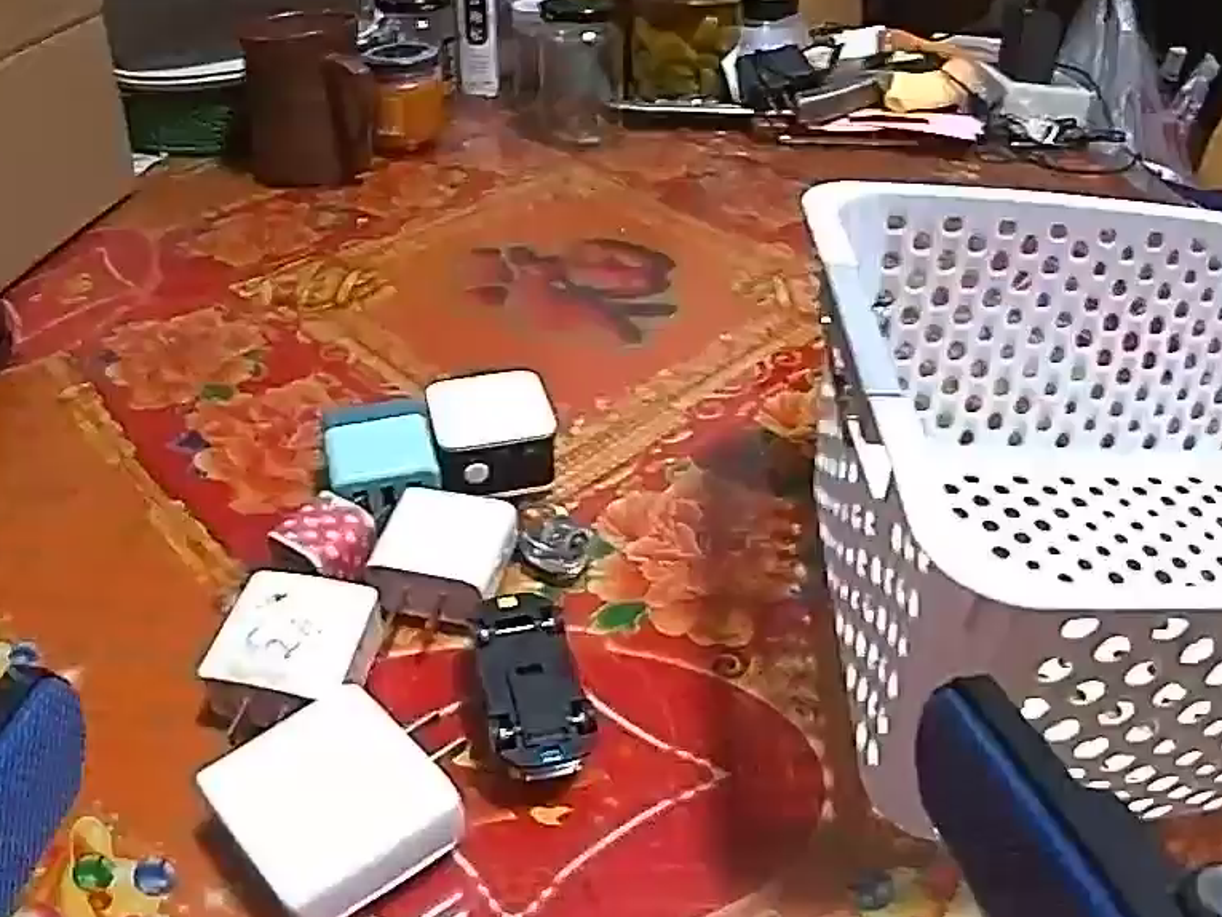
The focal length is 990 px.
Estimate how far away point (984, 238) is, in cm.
33.9
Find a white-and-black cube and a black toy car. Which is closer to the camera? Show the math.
White-and-black cube: pixel (492, 428), depth ≈ 38.1 cm
Black toy car: pixel (527, 689), depth ≈ 28.4 cm
Compare the depths: 28.4 < 38.1
Answer: black toy car
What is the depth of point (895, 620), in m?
0.218
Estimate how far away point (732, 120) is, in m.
0.736
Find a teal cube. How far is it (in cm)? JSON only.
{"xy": [372, 444], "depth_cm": 37.7}
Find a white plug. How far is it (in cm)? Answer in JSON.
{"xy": [286, 633], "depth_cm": 30.1}
